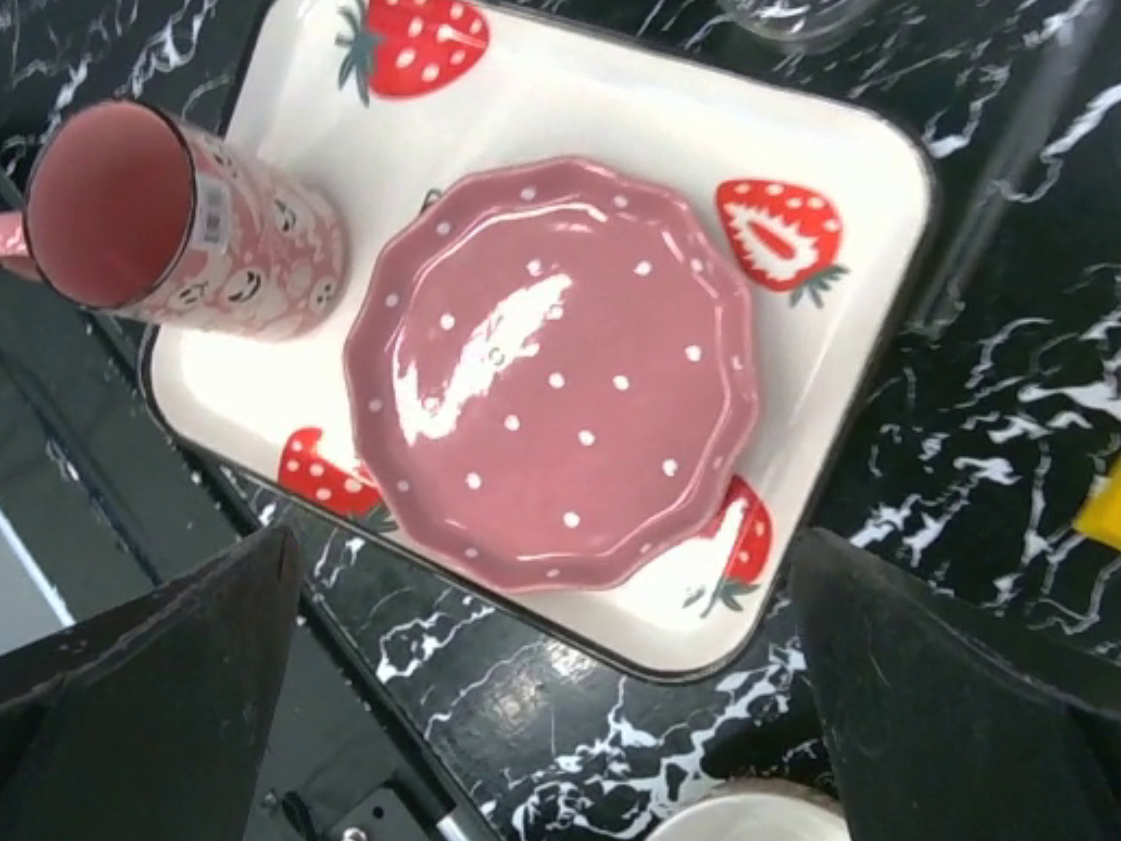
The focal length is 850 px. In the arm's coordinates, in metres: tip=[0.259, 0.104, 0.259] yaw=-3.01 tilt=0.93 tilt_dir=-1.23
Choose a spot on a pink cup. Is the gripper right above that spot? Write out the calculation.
Pink cup: pixel (148, 222)
Where the gripper would land: (691, 495)
Error right in the picture ≈ -0.200 m
Error up in the picture ≈ 0.110 m
Picture right, in the arm's axes = (cos(yaw), sin(yaw)) = (cos(-3.01), sin(-3.01)) = (-0.991, -0.131)
Picture up, in the arm's axes = (-sin(yaw), cos(yaw)) = (0.131, -0.991)
Move = error right × picture right + error up × picture up = -0.200 × (-0.991, -0.131) + 0.110 × (0.131, -0.991) = (0.213, -0.083) m
Target = tip + move = (0.259, 0.104) + (0.213, -0.083) = (0.472, 0.021) m
Length of the move = √(0.213² + (-0.083)²) = 0.229 m
Lined up (within 0.02 m)? 0.229 ≥ 0.02, so no
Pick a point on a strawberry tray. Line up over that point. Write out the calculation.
Strawberry tray: pixel (385, 88)
Where the gripper would land: (691, 495)
Error right in the picture ≈ -0.153 m
Error up in the picture ≈ 0.206 m
Picture right, in the arm's axes = (cos(yaw), sin(yaw)) = (cos(-3.01), sin(-3.01)) = (-0.991, -0.131)
Picture up, in the arm's axes = (-sin(yaw), cos(yaw)) = (0.131, -0.991)
Move = error right × picture right + error up × picture up = -0.153 × (-0.991, -0.131) + 0.206 × (0.131, -0.991) = (0.179, -0.184) m
Target = tip + move = (0.259, 0.104) + (0.179, -0.184) = (0.438, -0.080) m
Length of the move = √(0.179² + (-0.184)²) = 0.257 m
Lined up already (within 0.02 m)? 0.257 ≥ 0.02, so no
